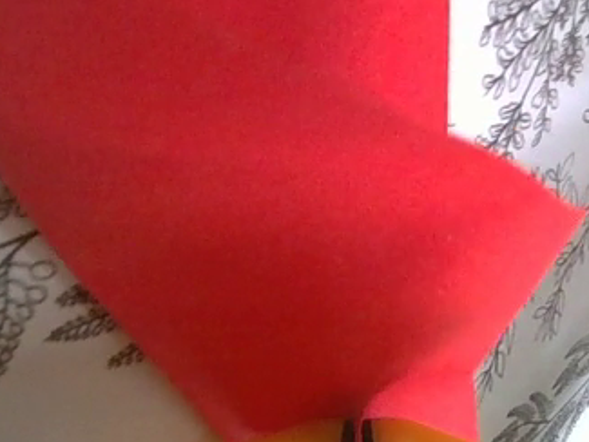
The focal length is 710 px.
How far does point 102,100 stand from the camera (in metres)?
0.06

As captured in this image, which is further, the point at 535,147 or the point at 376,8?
the point at 535,147

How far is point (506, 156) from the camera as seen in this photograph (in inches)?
4.64

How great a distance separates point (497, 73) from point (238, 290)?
0.188ft

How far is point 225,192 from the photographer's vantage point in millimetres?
72

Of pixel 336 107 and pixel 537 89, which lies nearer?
pixel 336 107

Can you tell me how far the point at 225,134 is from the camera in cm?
7.0

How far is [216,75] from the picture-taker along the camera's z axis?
0.07m

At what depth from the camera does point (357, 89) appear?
8.2 centimetres

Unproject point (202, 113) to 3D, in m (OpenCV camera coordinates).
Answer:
(-0.009, -0.010, 0.068)

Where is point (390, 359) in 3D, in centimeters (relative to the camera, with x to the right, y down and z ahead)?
(1.3, 1.9, 9.6)

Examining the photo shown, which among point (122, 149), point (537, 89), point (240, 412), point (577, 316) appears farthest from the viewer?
point (577, 316)

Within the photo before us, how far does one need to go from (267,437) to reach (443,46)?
55 millimetres

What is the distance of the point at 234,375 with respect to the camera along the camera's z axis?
0.08 m

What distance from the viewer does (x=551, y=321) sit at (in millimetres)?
153

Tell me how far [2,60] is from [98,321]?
27 mm

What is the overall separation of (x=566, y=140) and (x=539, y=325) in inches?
1.62

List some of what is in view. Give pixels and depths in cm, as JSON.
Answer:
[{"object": "paper", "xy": [211, 62], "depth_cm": 6.7}]
